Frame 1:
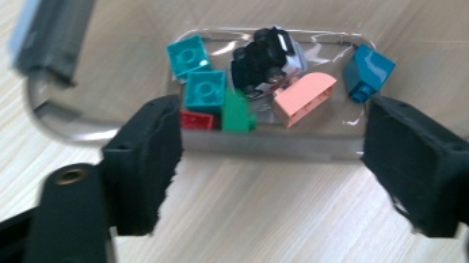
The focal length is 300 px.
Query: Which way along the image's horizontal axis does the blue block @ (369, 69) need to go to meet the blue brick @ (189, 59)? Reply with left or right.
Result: left
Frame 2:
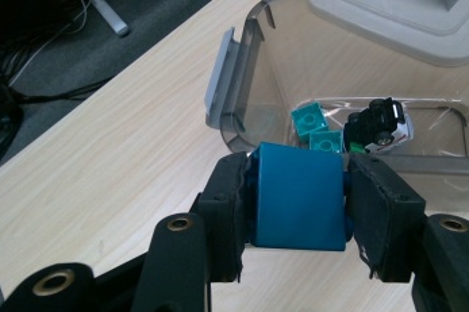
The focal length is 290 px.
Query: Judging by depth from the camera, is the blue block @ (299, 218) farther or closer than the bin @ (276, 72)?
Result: closer
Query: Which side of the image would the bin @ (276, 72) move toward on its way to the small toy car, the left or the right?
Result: right
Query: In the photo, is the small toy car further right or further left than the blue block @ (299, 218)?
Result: right
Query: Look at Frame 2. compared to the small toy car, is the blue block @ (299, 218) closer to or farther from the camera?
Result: closer
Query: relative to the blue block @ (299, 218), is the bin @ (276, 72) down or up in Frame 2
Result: up
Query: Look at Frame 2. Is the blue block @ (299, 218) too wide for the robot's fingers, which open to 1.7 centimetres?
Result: Yes.
